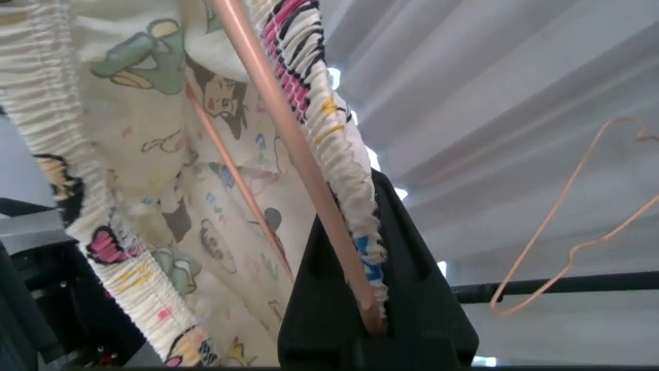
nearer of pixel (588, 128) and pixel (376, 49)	Pixel (588, 128)
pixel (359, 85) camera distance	1370 millimeters
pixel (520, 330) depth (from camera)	1090 millimeters
